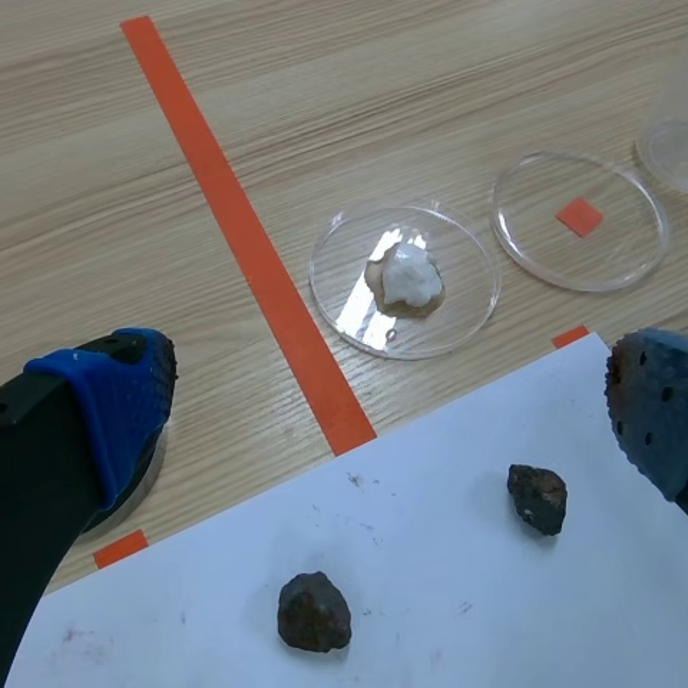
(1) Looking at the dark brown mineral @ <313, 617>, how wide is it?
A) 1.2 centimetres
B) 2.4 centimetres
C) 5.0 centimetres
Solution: B)
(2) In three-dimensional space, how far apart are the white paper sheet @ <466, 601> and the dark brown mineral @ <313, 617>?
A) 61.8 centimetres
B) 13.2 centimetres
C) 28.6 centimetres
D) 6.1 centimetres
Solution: D)
